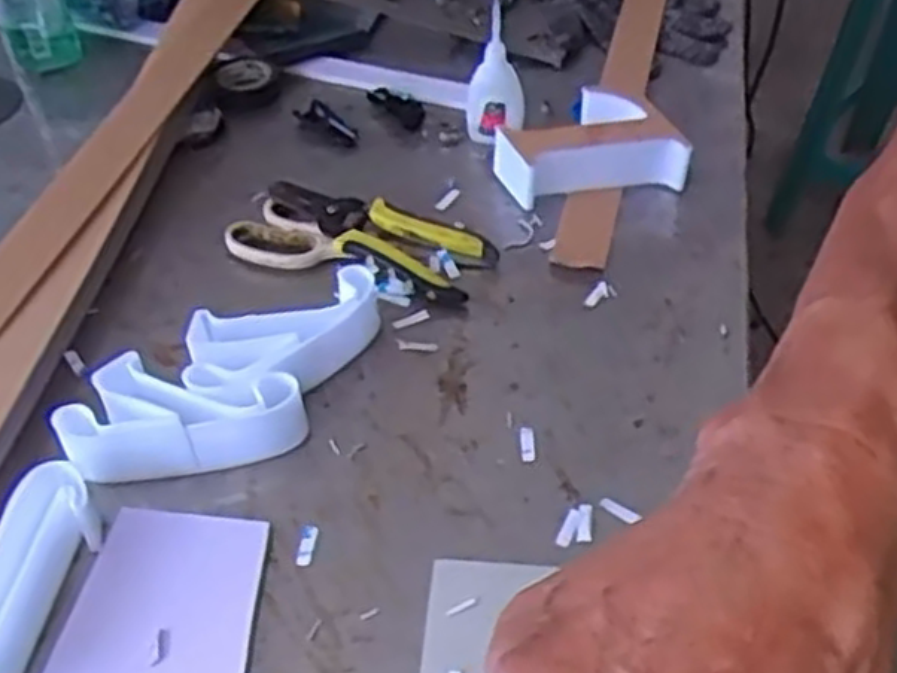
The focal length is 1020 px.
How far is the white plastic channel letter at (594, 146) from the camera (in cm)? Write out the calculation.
Edges: (493, 171), (691, 146)
Actual size across the view: about 15.3 cm
Size in the image = sqrt((691 - 493)^2 + (171 - 146)^2) = 200 px
Distance from the camera = focal length * actual size / size in the image = 1020 * 15.3 / 200 = 78.0 cm
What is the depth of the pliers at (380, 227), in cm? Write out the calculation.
Edges: (268, 187), (493, 268)
Actual size across the view: about 17.2 cm
Size in the image = sqrt((493 - 268)^2 + (268 - 187)^2) = 239 px
Distance from the camera = focal length * actual size / size in the image = 1020 * 17.2 / 239 = 73.4 cm
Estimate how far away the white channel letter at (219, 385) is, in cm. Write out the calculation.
Edges: (51, 425), (379, 328)
Actual size across the view: about 21.0 cm
Size in the image = sqrt((379 - 51)^2 + (425 - 328)^2) = 342 px
Distance from the camera = focal length * actual size / size in the image = 1020 * 21.0 / 342 = 62.6 cm
